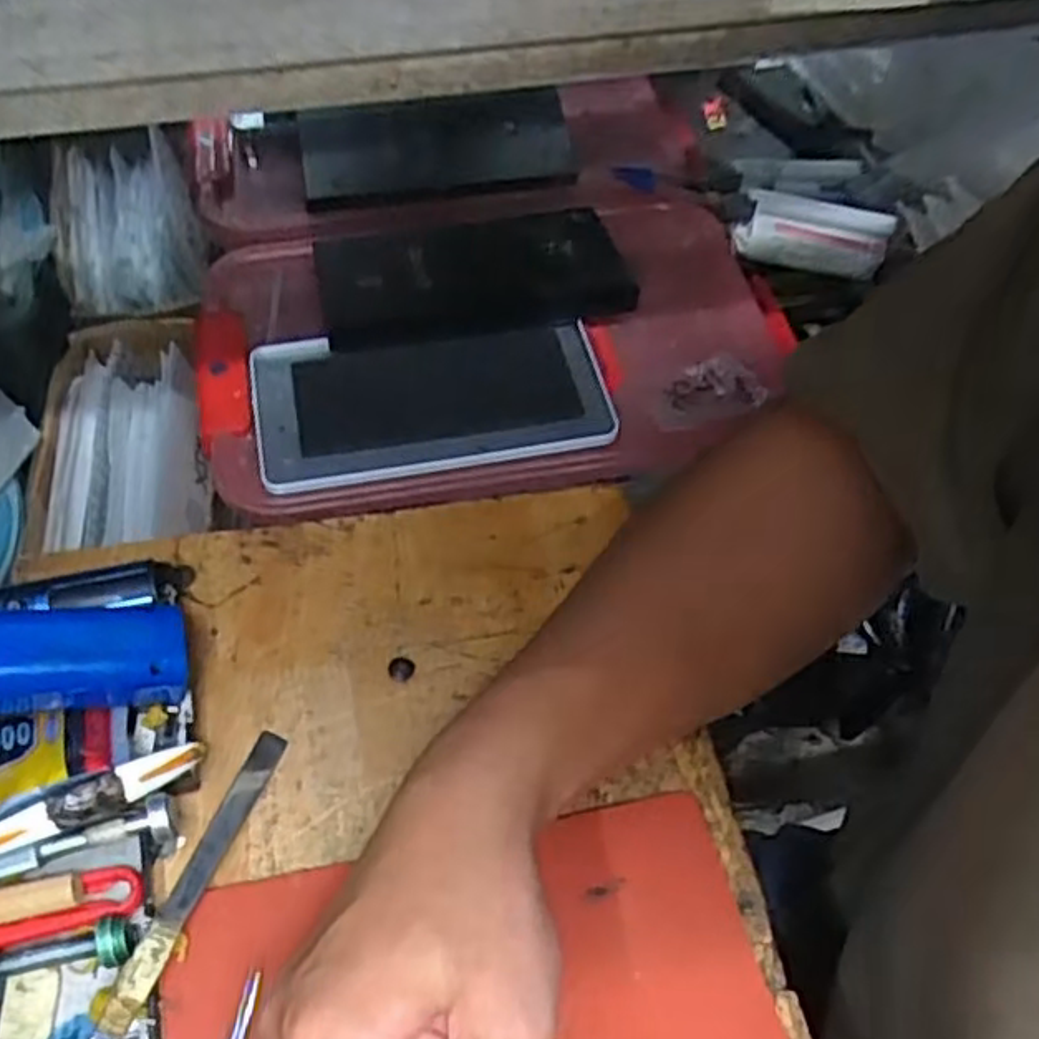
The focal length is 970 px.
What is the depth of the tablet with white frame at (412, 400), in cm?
52.5
